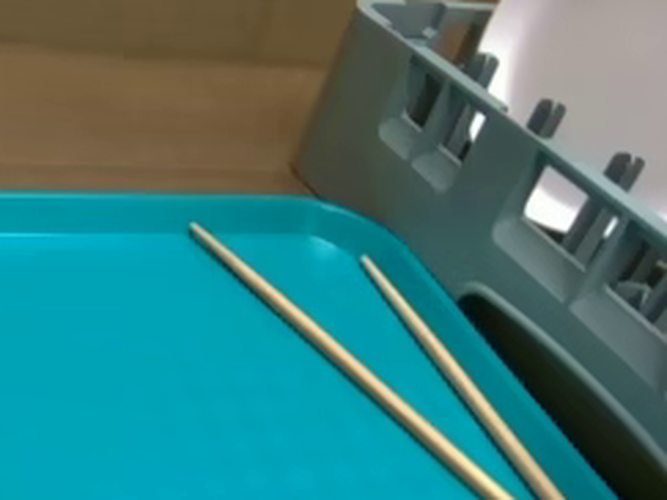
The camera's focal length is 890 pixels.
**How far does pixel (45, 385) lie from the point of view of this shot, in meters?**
0.322 meters

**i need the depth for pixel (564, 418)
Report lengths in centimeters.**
39.5 centimeters

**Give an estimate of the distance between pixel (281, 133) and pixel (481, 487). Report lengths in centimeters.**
29.1 centimeters

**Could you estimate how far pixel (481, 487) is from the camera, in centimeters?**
35.7 centimeters

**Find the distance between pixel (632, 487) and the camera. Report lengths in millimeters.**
370 millimeters

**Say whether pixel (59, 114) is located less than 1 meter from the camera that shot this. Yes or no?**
yes

